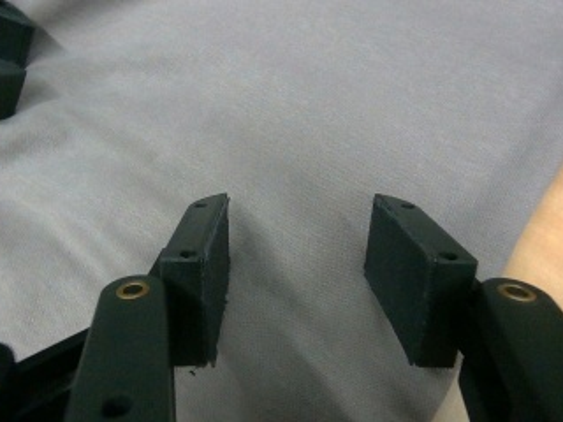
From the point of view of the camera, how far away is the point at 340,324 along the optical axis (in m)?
0.095

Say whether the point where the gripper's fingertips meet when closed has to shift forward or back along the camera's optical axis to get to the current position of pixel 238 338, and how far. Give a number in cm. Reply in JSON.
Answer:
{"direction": "back", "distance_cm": 1.9}

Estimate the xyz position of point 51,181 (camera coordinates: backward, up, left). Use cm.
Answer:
(-13.0, 1.0, 8.1)

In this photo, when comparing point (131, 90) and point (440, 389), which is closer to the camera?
point (440, 389)

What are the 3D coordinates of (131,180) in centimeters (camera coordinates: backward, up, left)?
(-12.5, 1.0, 5.0)

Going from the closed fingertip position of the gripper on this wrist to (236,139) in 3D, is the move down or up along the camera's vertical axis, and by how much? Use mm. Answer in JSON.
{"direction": "up", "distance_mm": 31}

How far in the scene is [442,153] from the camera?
134 millimetres

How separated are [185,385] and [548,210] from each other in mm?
120

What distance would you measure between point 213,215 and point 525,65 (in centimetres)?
14.8

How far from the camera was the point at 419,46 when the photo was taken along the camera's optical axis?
169 millimetres

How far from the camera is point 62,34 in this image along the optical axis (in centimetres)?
15.7

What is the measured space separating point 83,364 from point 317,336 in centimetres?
5.7

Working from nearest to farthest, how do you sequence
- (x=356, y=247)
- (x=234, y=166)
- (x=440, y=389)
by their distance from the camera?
(x=440, y=389), (x=356, y=247), (x=234, y=166)

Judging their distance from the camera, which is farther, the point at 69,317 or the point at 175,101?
the point at 175,101

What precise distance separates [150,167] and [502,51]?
15.3cm

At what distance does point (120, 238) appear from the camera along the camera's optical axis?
11.3 centimetres

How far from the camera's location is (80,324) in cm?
9.8

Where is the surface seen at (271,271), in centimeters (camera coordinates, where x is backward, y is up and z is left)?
(-10.1, -1.6, 0.3)

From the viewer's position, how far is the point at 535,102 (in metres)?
0.145

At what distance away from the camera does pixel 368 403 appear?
0.281 feet

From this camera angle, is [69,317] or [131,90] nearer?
[69,317]

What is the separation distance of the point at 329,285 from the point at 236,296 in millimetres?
24

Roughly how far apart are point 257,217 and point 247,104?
0.159ft

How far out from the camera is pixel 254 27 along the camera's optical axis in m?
0.166

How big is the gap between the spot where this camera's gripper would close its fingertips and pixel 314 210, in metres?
0.010

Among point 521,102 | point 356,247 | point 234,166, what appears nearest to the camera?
point 356,247

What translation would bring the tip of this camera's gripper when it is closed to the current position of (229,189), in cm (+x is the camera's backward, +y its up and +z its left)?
(-0.8, 1.3, 1.9)
